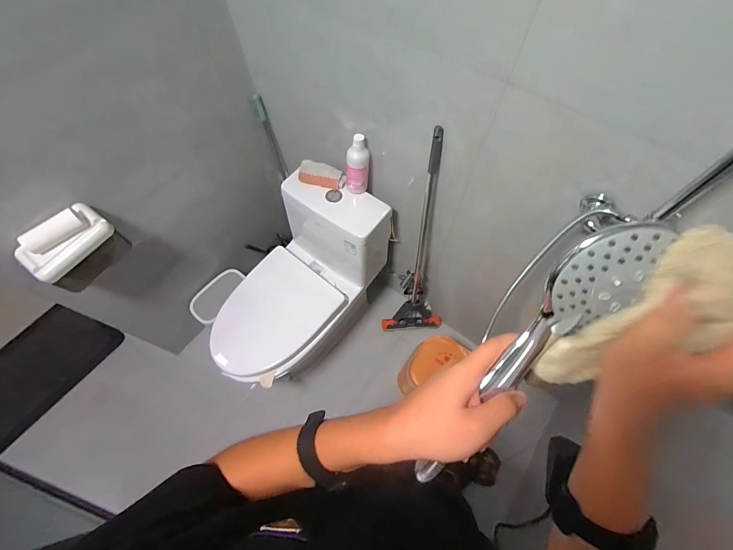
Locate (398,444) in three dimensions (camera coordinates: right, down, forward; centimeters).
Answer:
(2.8, 14.8, 29.4)

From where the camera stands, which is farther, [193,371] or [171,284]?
[193,371]

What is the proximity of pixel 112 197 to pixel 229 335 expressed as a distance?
24.15 inches

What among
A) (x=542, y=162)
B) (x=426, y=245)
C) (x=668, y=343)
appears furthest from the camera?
(x=426, y=245)

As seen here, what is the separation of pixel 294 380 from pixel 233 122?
3.800 feet

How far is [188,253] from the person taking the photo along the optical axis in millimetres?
1392

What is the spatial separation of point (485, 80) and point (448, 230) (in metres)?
0.499

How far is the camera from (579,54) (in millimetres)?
543

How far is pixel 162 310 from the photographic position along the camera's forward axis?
1.283 metres

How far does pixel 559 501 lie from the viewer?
0.334m

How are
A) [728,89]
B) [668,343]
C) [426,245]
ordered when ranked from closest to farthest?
[668,343]
[728,89]
[426,245]

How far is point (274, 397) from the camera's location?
62.67 inches

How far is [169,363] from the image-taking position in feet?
5.190

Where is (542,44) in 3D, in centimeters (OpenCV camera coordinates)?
(29.0, -37.9, 55.4)

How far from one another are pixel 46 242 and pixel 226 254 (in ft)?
2.506

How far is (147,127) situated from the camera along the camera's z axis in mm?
1041

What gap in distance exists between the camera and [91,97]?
2.730ft

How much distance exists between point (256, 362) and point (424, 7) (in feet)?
4.385

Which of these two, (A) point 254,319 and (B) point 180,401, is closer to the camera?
(A) point 254,319

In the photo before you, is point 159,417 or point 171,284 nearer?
point 171,284

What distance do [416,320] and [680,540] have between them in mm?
1096

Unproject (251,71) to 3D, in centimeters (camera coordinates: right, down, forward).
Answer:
(-39.2, -69.3, 114.8)

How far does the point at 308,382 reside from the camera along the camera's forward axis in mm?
1627
